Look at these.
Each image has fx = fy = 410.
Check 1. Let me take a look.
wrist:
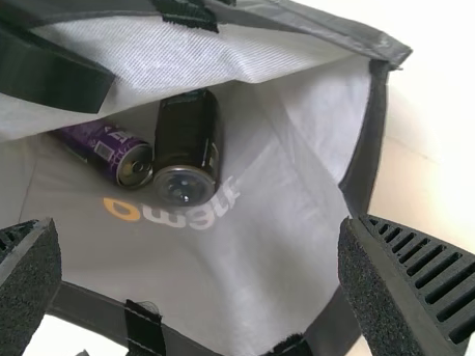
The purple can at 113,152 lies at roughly sixteen inches from the camera.
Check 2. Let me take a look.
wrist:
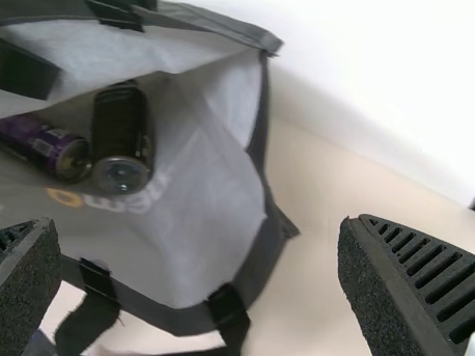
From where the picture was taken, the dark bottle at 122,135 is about seventeen inches away.
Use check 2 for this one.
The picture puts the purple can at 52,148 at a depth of seventeen inches.
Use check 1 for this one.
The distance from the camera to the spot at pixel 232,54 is eight inches.
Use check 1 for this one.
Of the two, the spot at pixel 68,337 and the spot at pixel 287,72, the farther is the spot at pixel 68,337.
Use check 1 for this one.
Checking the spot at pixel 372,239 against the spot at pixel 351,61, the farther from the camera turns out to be the spot at pixel 351,61.
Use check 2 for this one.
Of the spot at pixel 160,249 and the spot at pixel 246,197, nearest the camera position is the spot at pixel 246,197.
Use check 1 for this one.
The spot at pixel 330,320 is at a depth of ten inches.
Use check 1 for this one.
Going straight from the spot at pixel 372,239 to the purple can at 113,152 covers fourteen inches.
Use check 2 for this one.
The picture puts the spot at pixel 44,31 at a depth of nine inches.
